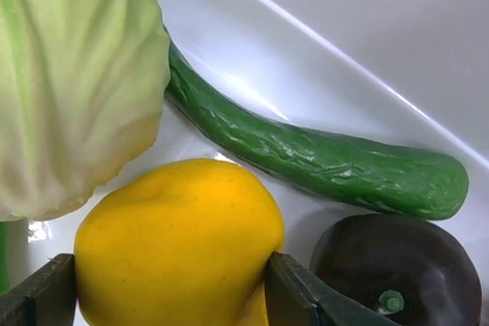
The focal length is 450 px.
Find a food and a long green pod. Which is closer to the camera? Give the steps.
Food: pixel (180, 235), depth: about 12.4 cm
Long green pod: pixel (384, 178), depth: about 17.1 cm
Compare the depths: 12.4 < 17.1
Closer: food
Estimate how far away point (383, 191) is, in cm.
17.2
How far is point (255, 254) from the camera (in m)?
0.132
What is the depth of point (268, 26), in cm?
17.2
